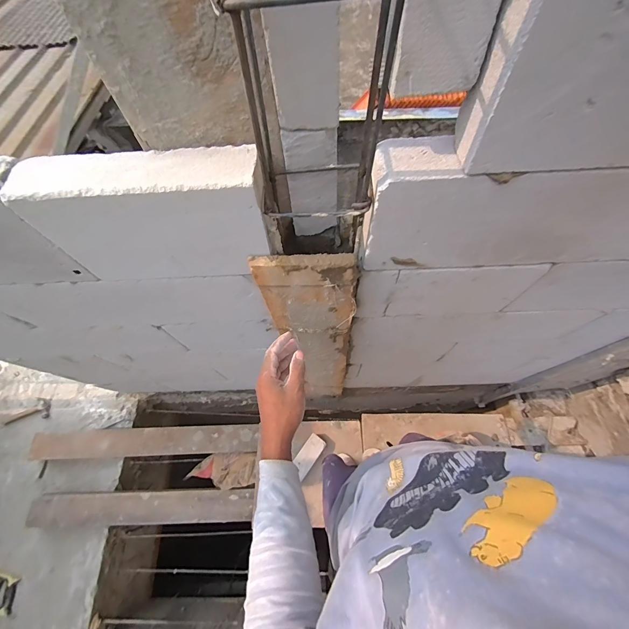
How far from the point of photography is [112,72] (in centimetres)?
33.2

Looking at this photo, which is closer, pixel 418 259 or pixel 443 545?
pixel 443 545

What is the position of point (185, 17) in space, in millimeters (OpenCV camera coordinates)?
(-123, -283, 297)

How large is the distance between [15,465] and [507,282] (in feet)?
6.357

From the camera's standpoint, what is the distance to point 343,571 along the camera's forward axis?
27.0 cm

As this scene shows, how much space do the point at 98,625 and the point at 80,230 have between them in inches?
61.07

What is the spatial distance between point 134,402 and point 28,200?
135.9 cm

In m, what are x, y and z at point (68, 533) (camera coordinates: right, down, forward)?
(-0.973, 0.867, 1.232)

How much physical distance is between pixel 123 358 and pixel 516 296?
3.522 feet

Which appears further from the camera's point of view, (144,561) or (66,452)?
(144,561)

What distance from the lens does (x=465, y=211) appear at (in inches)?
16.96

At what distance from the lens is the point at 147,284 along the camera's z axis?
58.4 cm

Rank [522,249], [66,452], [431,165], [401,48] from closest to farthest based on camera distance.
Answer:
[401,48], [431,165], [522,249], [66,452]

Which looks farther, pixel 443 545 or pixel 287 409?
pixel 287 409

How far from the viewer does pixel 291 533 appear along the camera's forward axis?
1.259ft

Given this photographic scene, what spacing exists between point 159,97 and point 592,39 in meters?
0.414

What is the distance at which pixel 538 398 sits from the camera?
5.067ft

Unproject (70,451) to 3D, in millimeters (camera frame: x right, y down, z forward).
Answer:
(-1075, 601, 1374)

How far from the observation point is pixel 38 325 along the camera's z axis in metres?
0.737

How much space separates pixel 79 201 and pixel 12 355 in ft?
2.712

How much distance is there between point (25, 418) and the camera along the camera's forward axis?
140.2 cm

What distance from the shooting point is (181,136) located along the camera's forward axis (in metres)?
0.399

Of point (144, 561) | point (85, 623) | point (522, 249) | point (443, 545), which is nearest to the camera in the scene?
point (443, 545)
